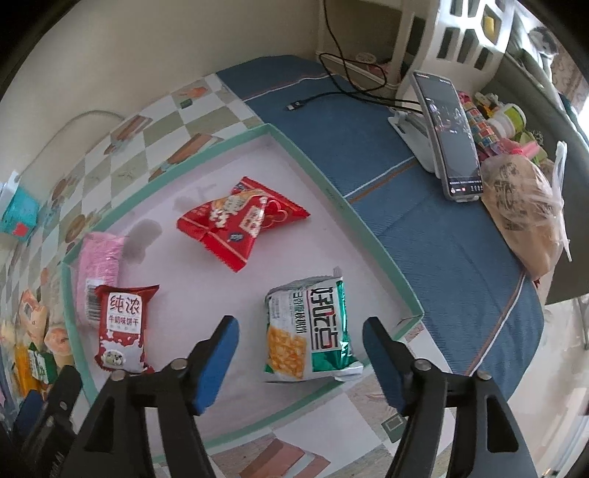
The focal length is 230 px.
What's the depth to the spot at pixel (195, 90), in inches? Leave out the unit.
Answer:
11.0
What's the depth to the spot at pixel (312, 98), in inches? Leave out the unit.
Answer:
10.5
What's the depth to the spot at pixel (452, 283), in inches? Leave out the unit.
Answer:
7.2
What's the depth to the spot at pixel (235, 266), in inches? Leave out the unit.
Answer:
5.6
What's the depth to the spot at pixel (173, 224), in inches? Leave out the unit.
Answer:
7.8
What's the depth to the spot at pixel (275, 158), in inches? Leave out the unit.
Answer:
8.7
